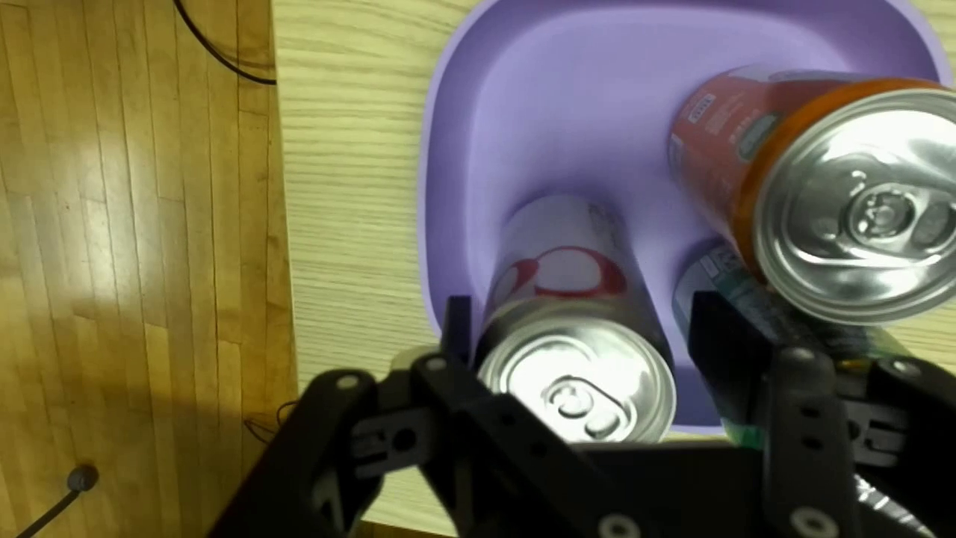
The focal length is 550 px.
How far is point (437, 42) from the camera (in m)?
0.22
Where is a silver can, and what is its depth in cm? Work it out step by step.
Location: (572, 344)
Edges: (486, 320), (657, 317)
Size in pixels = sqrt((657 - 486)**2 + (320 - 317)**2) = 171 px
Physical size ~ 4.7 cm
Distance from the camera = focal length * physical size / size in pixels = 550 * 4.7 / 171 = 15.1 cm
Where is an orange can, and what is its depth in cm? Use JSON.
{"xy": [808, 180], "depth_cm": 12.1}
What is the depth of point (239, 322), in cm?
121.1
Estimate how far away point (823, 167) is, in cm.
11.9
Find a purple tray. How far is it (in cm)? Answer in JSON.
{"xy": [565, 79], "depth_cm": 21.8}
